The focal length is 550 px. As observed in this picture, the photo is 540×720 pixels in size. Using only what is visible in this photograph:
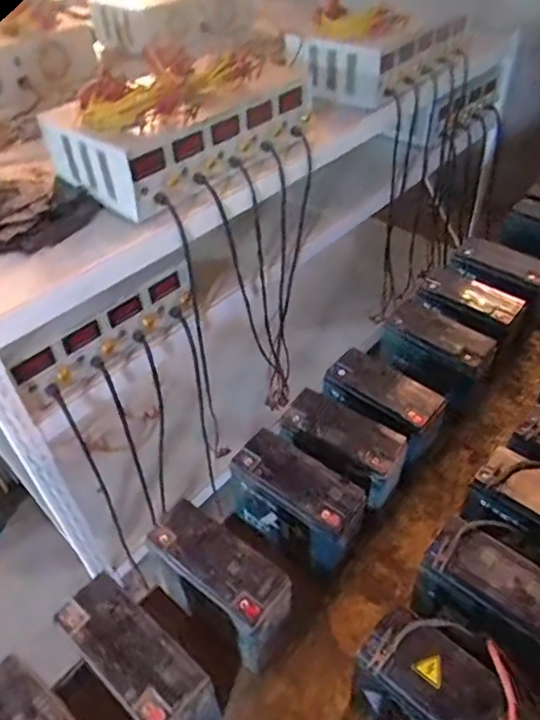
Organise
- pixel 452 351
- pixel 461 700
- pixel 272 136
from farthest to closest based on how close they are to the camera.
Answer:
1. pixel 272 136
2. pixel 452 351
3. pixel 461 700

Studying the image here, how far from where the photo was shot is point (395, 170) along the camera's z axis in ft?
5.165

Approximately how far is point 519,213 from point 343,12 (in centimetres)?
71.2

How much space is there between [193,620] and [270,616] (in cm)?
15.3

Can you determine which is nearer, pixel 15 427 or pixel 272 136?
pixel 15 427

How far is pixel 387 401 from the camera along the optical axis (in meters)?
0.822

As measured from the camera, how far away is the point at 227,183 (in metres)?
1.110

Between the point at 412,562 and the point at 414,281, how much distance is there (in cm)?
133.8

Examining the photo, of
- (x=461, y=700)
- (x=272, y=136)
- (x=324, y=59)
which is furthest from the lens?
(x=324, y=59)

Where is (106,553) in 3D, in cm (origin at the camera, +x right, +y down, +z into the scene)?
(-40.5, 47.8, 136.2)

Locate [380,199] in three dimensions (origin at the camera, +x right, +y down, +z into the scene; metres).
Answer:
(0.334, -0.485, 1.667)

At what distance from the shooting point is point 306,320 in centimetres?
180.3

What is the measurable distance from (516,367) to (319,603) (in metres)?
0.558

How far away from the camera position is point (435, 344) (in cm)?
91.4

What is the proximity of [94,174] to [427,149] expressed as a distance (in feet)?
3.367

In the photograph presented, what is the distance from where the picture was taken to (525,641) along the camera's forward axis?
23.65 inches

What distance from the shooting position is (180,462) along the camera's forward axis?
4.763ft

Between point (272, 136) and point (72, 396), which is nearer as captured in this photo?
point (72, 396)

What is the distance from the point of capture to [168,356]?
1.195 m

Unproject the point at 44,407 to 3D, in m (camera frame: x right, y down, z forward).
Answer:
(-0.432, 0.092, 1.055)

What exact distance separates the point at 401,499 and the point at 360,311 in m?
1.063

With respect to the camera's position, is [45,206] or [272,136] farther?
[272,136]

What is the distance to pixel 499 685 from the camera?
1.757 feet
